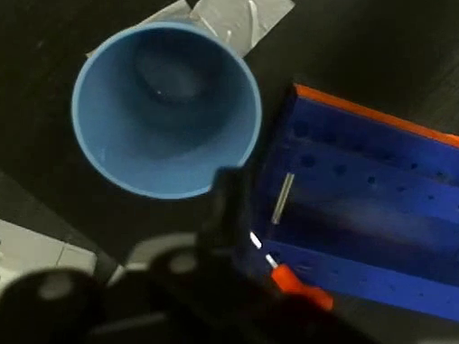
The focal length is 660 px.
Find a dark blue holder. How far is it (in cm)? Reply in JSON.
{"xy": [398, 196], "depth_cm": 44.3}
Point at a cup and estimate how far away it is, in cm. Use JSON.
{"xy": [164, 101], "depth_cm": 44.6}
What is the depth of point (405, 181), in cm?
44.1
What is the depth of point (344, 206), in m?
0.495
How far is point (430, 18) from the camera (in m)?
0.472
